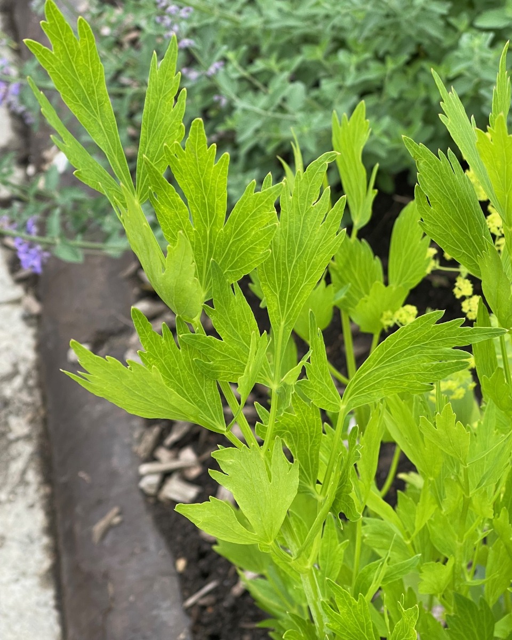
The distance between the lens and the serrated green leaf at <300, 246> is 52.1 cm.
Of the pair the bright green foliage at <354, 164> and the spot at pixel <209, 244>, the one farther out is the bright green foliage at <354, 164>.
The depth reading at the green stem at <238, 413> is 51.7 cm.
